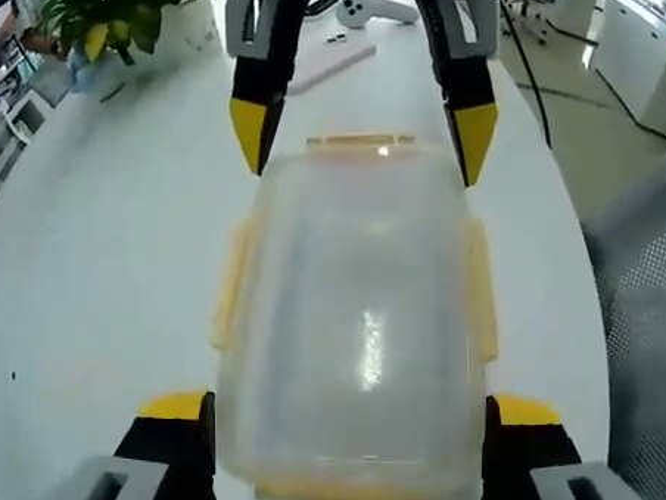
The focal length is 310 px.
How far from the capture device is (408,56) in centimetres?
34.0

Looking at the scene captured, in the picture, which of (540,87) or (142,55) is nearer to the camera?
(142,55)

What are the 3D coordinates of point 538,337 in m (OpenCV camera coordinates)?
(0.133, 0.057, 0.165)

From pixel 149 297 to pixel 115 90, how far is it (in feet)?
1.82

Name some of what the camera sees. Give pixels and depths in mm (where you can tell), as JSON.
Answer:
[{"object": "clear plastic food container", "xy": [355, 331]}, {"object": "white bench", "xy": [93, 286], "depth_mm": 238}]

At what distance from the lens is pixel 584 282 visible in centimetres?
17.4

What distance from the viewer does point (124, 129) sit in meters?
0.37

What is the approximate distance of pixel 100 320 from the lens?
218 mm

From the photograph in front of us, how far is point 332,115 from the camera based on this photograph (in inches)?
11.45

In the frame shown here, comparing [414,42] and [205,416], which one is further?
[414,42]

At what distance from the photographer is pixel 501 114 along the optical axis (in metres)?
0.27

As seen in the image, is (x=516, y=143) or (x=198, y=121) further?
(x=198, y=121)

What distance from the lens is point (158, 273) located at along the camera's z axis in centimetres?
23.1

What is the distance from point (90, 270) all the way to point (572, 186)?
162.4cm

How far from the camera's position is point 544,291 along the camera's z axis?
0.18 meters

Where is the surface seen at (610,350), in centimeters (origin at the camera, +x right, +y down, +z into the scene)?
(21.8, 8.0, 16.3)

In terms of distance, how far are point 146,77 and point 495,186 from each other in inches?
25.04

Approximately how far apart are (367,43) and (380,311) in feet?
1.23
